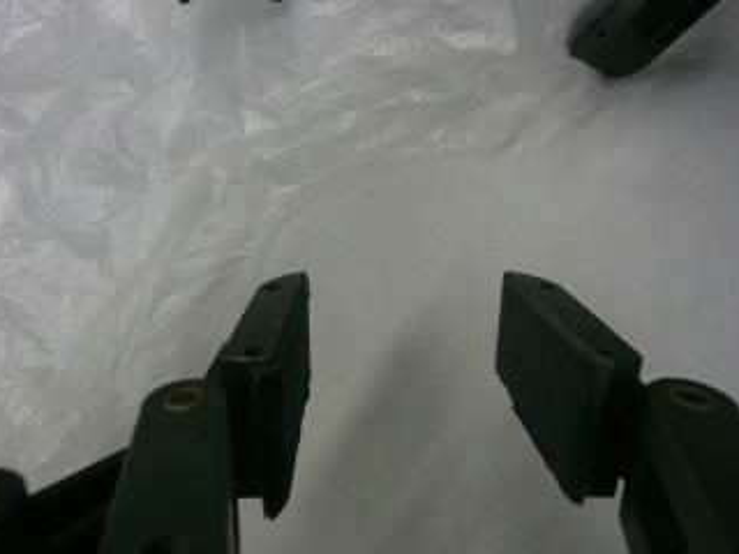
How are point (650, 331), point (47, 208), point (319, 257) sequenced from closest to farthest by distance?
point (650, 331) → point (319, 257) → point (47, 208)

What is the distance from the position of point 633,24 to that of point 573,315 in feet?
0.409

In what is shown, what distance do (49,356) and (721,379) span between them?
192 millimetres

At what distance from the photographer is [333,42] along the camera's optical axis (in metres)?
0.193

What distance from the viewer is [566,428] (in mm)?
73

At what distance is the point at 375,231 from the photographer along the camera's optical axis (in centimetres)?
15.7

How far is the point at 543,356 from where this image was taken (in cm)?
8.0

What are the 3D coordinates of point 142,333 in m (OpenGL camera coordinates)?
(-0.071, -0.018, -0.154)

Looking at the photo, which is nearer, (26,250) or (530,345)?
(530,345)

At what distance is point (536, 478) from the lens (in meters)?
0.123

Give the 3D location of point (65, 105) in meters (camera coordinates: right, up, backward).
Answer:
(-0.122, 0.069, -0.198)

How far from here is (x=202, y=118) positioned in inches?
7.33

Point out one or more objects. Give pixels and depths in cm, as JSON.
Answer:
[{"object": "bag", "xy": [109, 174], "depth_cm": 18.1}]

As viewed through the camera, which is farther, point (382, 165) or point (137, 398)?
point (382, 165)

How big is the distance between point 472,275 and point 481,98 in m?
0.068

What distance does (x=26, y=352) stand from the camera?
15.6 centimetres

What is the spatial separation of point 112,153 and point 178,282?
0.213 ft

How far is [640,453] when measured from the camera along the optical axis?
0.065 meters
